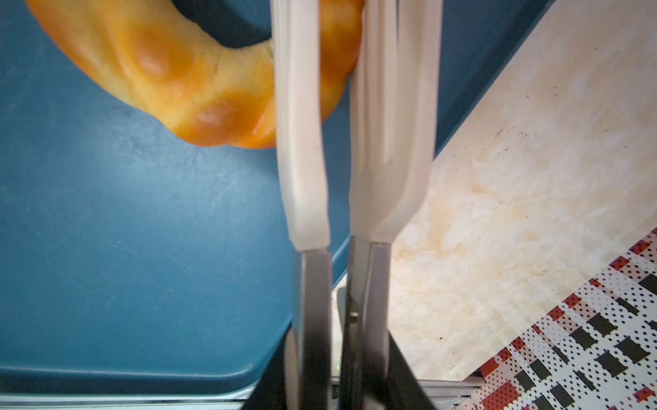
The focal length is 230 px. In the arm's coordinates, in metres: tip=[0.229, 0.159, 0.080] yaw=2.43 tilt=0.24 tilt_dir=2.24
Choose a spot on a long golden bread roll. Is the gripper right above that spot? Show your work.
Long golden bread roll: at (202, 84)
Spot straight below the gripper: (306, 230)
Error right in the image ≈ -0.035 m
Error up in the image ≈ 0.085 m
Image right, in the arm's axes = (cos(yaw), sin(yaw)) = (cos(2.43), sin(2.43)) = (-0.757, 0.653)
Image up, in the arm's axes = (-sin(yaw), cos(yaw)) = (-0.653, -0.757)
Move = error right × image right + error up × image up = -0.035 × (-0.757, 0.653) + 0.085 × (-0.653, -0.757) = (-0.029, -0.087) m
Goal = tip + move = (0.229, 0.159) + (-0.029, -0.087) = (0.200, 0.072) m
Length of the move = √((-0.029)² + (-0.087)²) = 0.092 m
Lined up (within 0.02 m)? 0.092 ≥ 0.02, so no
